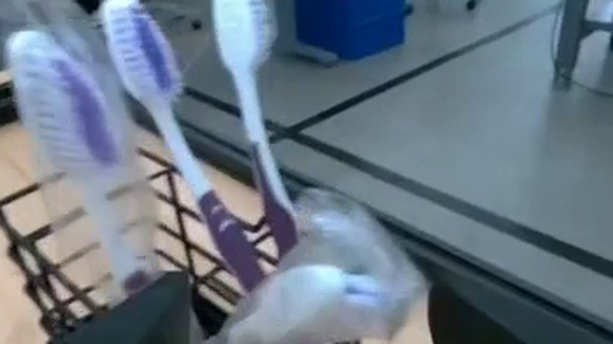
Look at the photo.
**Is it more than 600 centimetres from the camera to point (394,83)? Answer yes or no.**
No.

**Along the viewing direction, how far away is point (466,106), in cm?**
237.0 centimetres.

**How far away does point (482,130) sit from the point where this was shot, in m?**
2.182 metres.

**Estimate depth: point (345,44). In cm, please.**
283.0 centimetres.

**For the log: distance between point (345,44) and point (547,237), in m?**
1.528 metres.

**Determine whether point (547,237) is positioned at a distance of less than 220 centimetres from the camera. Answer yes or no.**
Yes.

